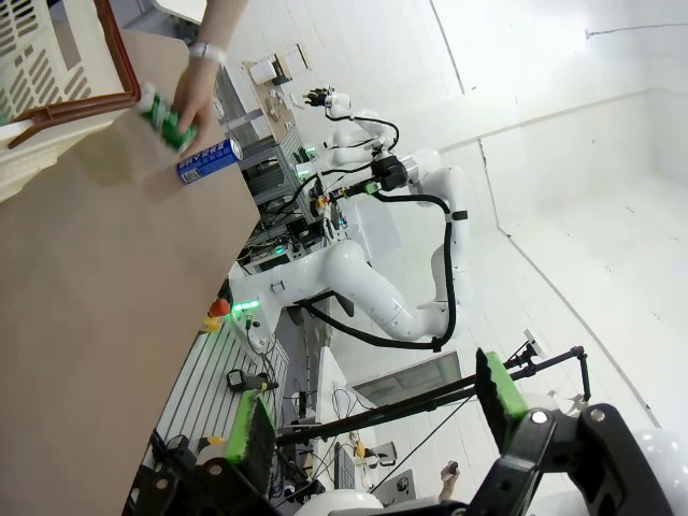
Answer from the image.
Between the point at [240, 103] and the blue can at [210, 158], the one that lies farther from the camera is the point at [240, 103].
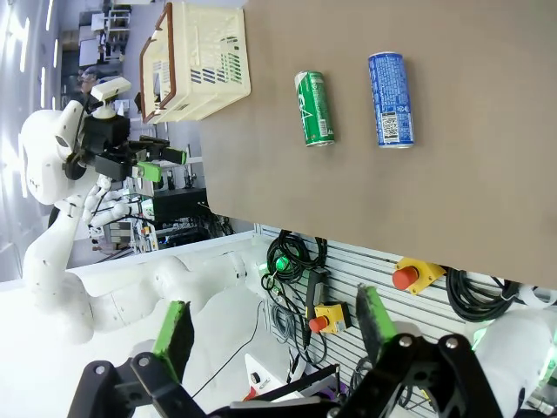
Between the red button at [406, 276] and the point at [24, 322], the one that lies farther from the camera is the point at [24, 322].
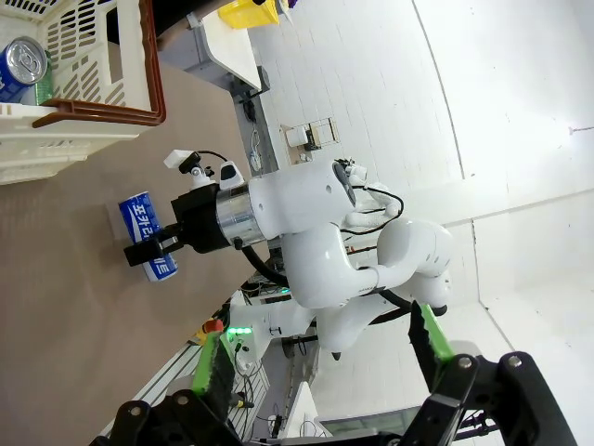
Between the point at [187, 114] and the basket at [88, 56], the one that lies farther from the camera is the point at [187, 114].
